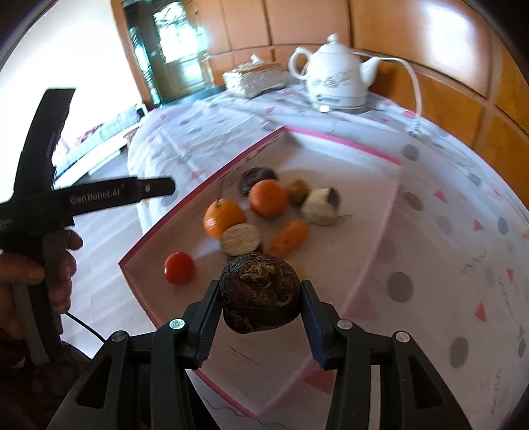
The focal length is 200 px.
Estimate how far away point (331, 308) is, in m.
0.087
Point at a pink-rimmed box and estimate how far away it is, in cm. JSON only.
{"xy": [334, 142], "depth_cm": 25.1}
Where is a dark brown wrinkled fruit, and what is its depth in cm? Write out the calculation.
Position in the image: (260, 296)
Endpoints: (220, 297), (300, 285)
Apparent span = √((300 − 220)² + (297 − 285)²) = 81 px
Actual span ≈ 4.4 cm
Depth = focal length × actual span / apparent span = 200 × 4.4 / 81 = 10.9 cm
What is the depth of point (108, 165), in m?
1.746
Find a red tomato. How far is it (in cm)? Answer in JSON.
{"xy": [179, 267], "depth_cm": 16.5}
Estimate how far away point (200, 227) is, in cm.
21.8
